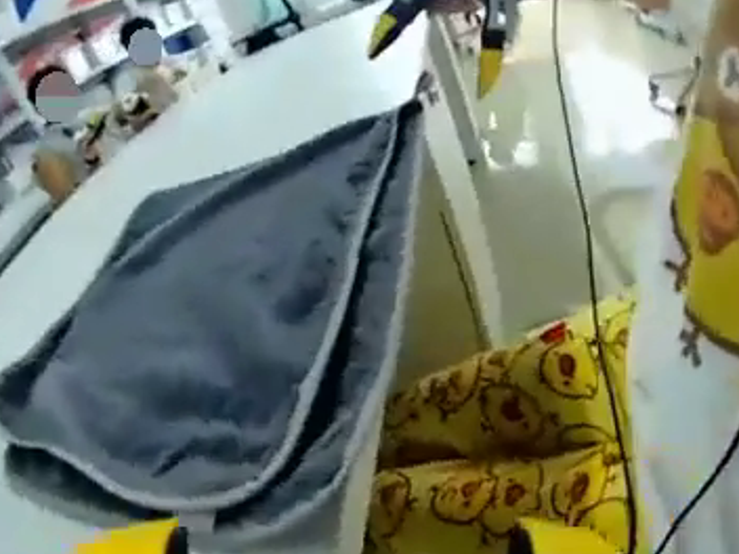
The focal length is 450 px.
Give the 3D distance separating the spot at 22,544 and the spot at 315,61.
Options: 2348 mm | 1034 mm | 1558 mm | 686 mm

1034 mm

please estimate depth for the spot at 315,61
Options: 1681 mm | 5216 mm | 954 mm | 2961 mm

954 mm

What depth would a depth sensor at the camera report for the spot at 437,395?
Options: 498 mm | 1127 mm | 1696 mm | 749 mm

498 mm

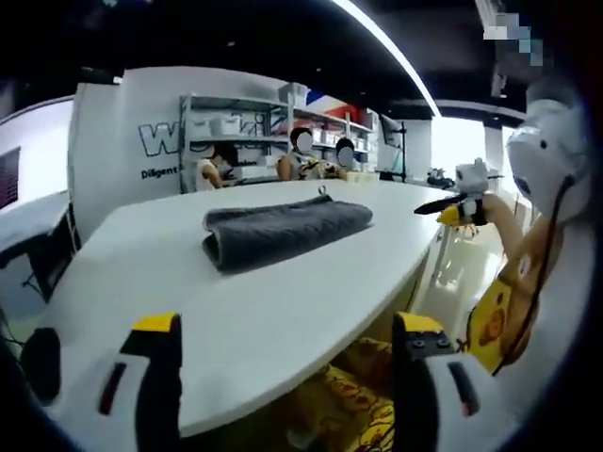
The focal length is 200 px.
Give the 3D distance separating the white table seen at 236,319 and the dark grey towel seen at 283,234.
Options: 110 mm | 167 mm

167 mm

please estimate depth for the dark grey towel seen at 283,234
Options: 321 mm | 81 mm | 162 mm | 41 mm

321 mm

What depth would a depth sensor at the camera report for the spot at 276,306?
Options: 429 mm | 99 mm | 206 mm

206 mm

